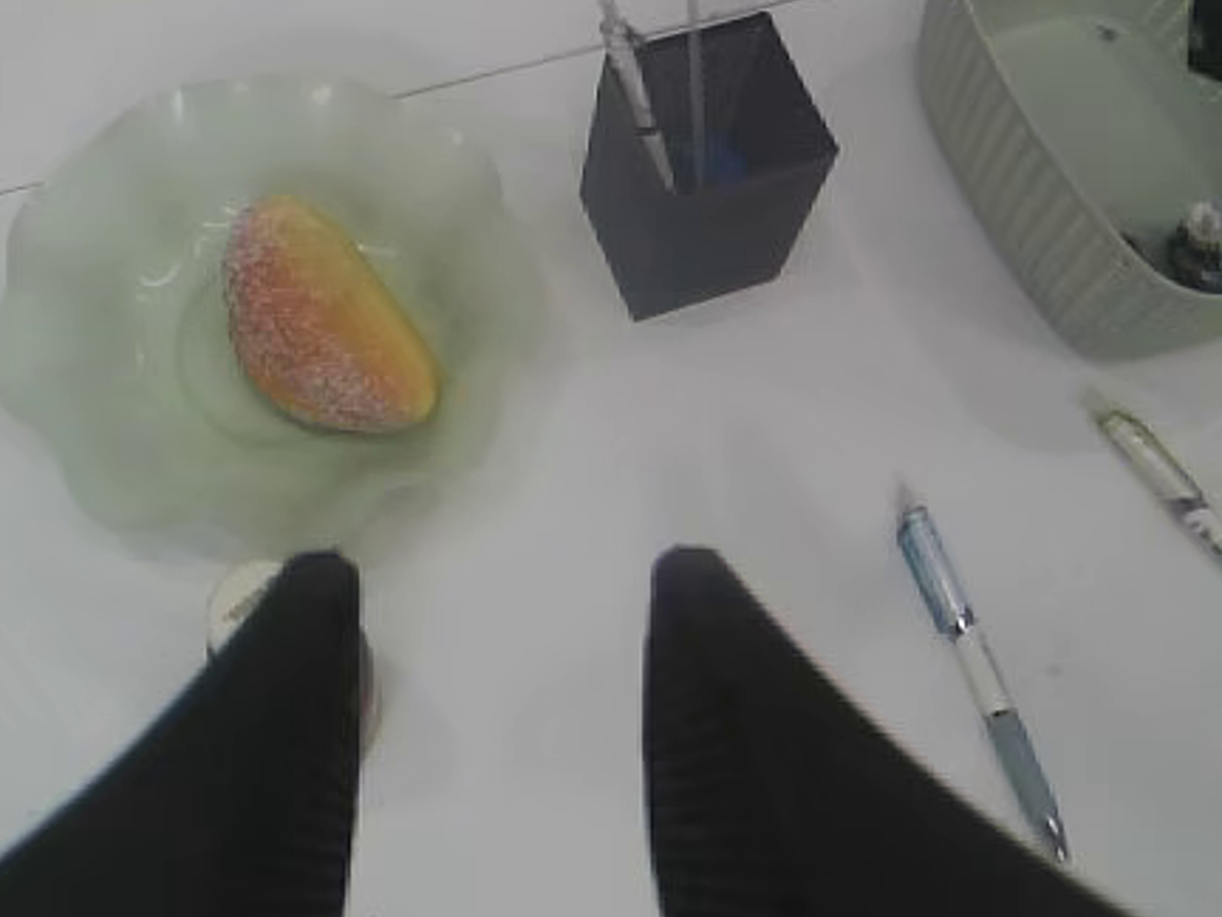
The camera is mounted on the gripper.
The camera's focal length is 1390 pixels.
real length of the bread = 0.11 meters.
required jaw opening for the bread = 0.07 meters.
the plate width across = 0.22 meters.
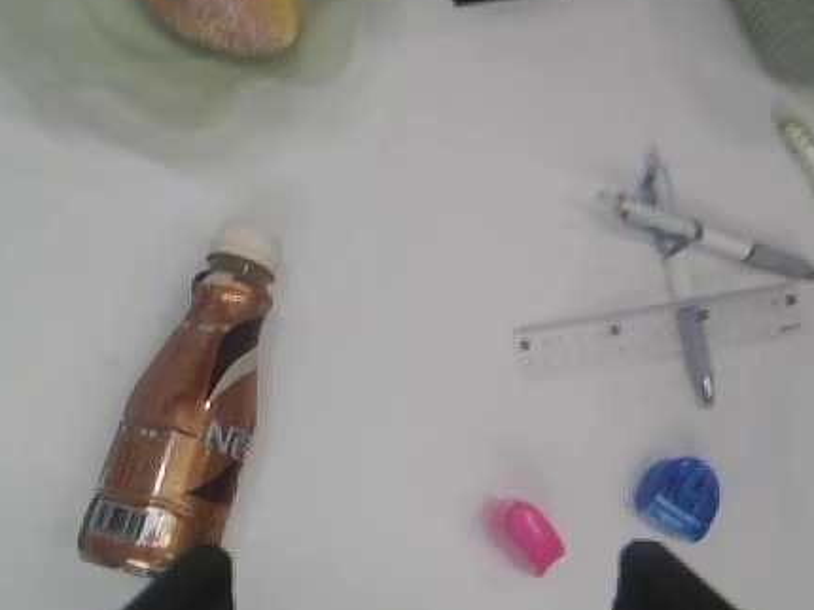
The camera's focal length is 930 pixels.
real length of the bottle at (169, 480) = 0.16 meters.
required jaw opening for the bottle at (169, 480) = 0.05 meters.
